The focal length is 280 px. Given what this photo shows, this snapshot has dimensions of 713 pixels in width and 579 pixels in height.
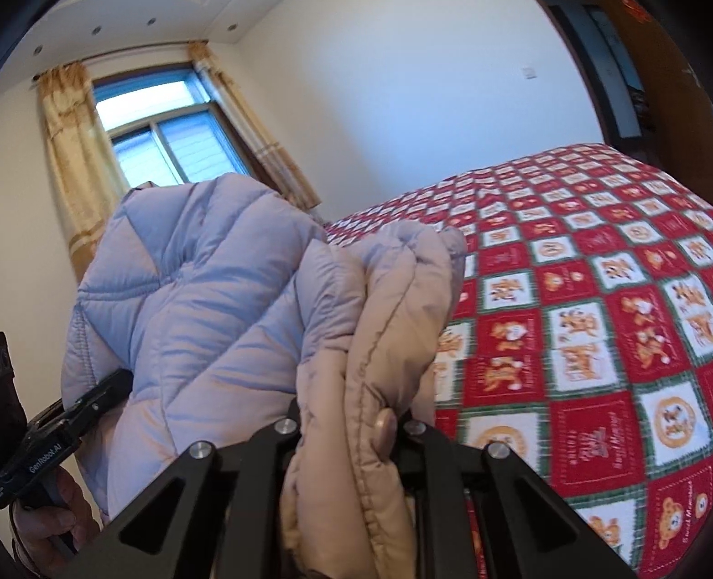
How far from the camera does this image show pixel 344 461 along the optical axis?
0.064 meters

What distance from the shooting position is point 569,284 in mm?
310

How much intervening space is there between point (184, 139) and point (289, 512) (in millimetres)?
2174

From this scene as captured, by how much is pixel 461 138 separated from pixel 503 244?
1692 millimetres

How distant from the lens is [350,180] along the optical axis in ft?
7.131

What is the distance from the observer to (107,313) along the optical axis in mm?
145

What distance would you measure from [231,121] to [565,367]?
7.503 ft

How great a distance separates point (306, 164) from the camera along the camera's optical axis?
7.110 feet

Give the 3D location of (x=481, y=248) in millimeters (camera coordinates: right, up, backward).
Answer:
(243, 81, -505)

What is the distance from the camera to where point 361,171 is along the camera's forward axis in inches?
82.93

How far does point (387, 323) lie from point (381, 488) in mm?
54

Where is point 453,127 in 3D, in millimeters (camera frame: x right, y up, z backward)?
(715, 1187, -1706)

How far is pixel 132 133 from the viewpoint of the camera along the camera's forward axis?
1.113 meters

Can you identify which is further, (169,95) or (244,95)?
(244,95)

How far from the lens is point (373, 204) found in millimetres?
2229

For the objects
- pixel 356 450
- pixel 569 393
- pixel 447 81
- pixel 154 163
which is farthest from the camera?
pixel 447 81

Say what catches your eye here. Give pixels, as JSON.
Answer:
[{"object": "jacket", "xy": [208, 302]}]

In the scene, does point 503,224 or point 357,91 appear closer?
point 503,224
